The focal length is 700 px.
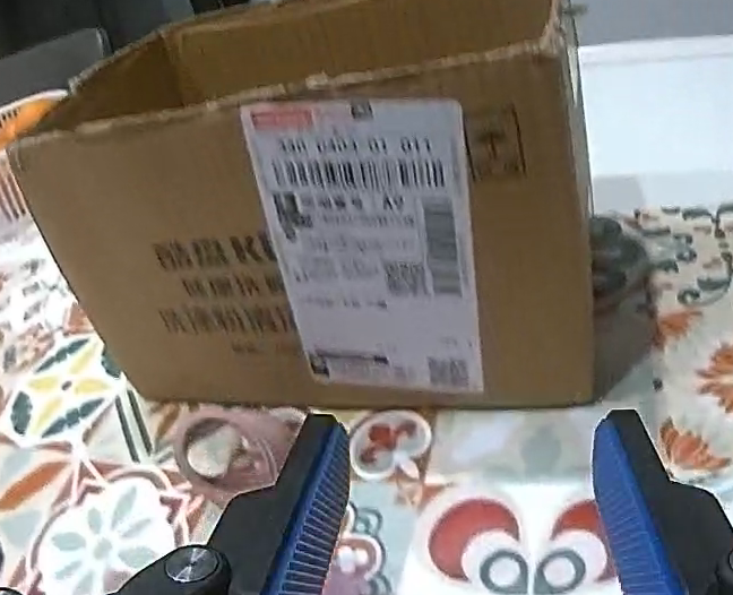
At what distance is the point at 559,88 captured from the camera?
19.2 centimetres

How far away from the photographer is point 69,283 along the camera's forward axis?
0.309 metres

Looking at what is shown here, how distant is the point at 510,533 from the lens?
23.9 cm

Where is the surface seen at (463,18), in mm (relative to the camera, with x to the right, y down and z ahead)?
(45, -137, 322)

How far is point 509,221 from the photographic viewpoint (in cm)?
22.4

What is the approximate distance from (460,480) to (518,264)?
0.090m

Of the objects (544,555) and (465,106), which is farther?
(544,555)

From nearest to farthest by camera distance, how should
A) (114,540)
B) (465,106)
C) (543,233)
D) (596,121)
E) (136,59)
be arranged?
1. (465,106)
2. (543,233)
3. (114,540)
4. (136,59)
5. (596,121)

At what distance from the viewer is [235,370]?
1.025 feet

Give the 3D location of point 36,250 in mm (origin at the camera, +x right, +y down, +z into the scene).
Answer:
(-288, -36, 558)

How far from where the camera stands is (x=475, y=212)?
22.5 centimetres

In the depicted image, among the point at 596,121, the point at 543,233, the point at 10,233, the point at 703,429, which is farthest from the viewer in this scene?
the point at 10,233

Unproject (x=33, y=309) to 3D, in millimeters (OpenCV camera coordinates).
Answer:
(-247, 12, 475)

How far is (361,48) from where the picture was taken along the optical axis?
13.64 inches

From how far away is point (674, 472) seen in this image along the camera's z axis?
0.235 metres

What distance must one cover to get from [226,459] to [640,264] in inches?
8.87

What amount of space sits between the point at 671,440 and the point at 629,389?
3.3 cm

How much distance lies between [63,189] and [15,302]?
0.269m

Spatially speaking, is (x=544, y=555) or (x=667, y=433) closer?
(x=544, y=555)

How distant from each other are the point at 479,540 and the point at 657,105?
37.8 centimetres

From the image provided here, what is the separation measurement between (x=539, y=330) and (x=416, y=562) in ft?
0.317

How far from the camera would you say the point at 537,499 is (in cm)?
24.7
